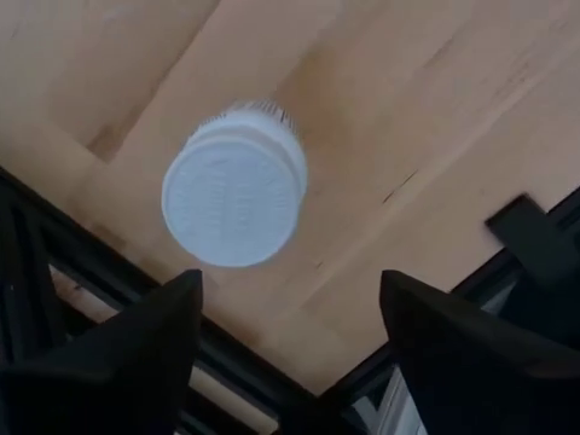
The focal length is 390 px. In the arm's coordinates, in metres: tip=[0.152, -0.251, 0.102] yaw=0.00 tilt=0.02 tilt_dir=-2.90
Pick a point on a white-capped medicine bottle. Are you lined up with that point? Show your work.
White-capped medicine bottle: at (236, 181)
Going straight down, the gripper lands at: (292, 250)
Error right in the image ~ -0.019 m
Error up in the image ~ 0.024 m
Image right, in the arm's axes = (cos(yaw), sin(yaw)) = (cos(0.00), sin(0.00)) = (1.000, 0.000)
Image up, in the arm's axes = (-sin(yaw), cos(yaw)) = (0.000, 1.000)
Move = error right * image right + error up * image up = -0.019 * (1.000, 0.000) + 0.024 * (0.000, 1.000) = (-0.019, 0.024) m
New position = tip + move = (0.152, -0.251) + (-0.019, 0.024) = (0.133, -0.227) m
Distance to move = sqrt((-0.019)**2 + 0.024**2) = 0.031 m
Lined up (within 0.02 m)? 0.031 >= 0.02, so no
